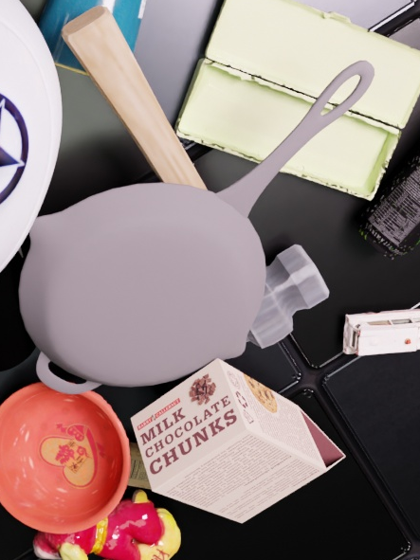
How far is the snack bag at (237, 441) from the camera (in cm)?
76.9
